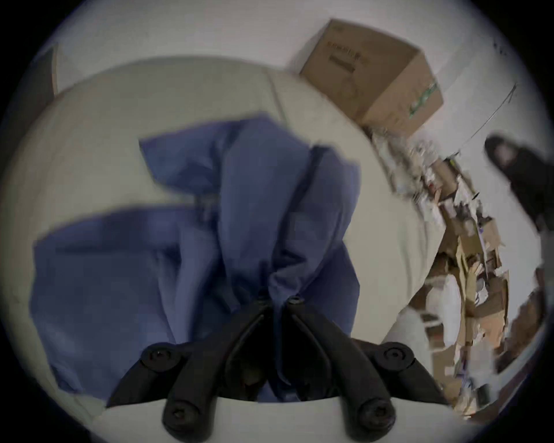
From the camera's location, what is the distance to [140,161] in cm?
14.2

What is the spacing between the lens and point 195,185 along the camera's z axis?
0.152m

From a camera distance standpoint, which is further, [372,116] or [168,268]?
[372,116]

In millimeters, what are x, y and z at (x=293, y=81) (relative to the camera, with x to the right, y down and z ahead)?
(68, -605, 532)

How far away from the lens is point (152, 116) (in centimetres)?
17.6

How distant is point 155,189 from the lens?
138 millimetres

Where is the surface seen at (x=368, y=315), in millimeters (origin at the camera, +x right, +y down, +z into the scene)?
(116, 118, 166)

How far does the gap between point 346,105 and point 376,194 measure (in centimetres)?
53.1

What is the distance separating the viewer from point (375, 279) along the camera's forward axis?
0.647 feet

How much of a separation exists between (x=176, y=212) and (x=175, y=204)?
0.54 inches

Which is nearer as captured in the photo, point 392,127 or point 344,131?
point 344,131

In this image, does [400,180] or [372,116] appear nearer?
[400,180]

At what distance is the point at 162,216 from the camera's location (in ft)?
0.419

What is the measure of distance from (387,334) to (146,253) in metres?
0.313

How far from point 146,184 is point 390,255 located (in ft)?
1.191

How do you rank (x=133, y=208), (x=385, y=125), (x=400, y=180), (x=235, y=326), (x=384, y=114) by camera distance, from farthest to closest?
(x=385, y=125) → (x=384, y=114) → (x=400, y=180) → (x=133, y=208) → (x=235, y=326)

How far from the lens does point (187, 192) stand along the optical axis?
15.3 centimetres

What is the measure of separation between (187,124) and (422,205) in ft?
2.242

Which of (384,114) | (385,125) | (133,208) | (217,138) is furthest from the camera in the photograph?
(385,125)

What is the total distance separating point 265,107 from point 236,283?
1.133 feet

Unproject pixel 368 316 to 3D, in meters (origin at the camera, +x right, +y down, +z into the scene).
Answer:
(0.115, 0.120, 0.165)

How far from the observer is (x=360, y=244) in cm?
21.5

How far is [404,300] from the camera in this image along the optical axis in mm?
209
